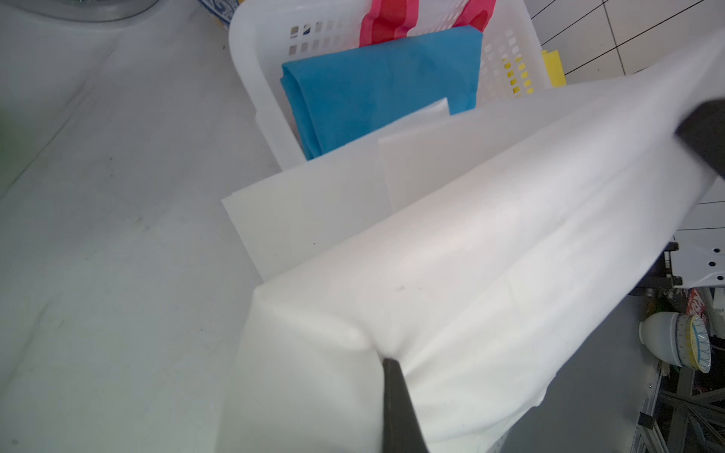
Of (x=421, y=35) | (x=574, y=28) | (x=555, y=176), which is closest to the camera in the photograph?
(x=555, y=176)

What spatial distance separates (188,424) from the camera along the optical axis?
0.681 feet

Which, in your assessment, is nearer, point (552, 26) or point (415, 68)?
point (415, 68)

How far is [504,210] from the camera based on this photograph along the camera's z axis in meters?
0.080

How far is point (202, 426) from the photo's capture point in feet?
0.696

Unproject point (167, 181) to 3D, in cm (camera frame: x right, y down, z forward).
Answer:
(-17.1, -3.5, 21.2)

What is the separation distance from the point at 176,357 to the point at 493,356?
0.239m

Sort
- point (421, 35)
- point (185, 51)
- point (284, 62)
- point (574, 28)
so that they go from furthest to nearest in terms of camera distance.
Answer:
1. point (574, 28)
2. point (421, 35)
3. point (185, 51)
4. point (284, 62)

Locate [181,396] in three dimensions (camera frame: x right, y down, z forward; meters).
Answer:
(-0.155, 0.130, 0.206)

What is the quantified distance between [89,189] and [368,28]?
248mm

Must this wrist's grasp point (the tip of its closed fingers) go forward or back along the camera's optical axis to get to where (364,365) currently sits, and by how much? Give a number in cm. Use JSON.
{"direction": "back", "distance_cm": 2.0}

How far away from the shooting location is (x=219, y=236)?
0.228m

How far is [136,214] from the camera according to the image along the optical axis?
20.1 cm

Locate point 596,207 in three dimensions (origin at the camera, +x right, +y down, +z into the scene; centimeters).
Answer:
(8.9, -0.7, 10.0)

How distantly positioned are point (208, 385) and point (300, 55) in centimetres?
26.7

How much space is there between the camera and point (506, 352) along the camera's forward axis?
0.103 metres

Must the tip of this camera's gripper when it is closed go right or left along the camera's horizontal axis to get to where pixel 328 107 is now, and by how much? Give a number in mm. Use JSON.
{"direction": "left", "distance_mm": 35}

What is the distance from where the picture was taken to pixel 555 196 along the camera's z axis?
0.085 metres

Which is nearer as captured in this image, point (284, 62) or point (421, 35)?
point (284, 62)

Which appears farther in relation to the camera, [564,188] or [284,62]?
[284,62]

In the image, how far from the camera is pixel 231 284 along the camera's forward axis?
230 mm

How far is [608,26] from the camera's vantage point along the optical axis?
1.630 ft

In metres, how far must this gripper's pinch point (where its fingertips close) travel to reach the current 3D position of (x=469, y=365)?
0.038

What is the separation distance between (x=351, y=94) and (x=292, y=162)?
9.0 cm

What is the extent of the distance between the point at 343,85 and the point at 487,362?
0.205 metres

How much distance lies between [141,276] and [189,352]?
2.73 inches

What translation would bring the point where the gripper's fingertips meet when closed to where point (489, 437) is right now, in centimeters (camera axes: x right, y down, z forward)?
(5.4, 4.0, 2.0)
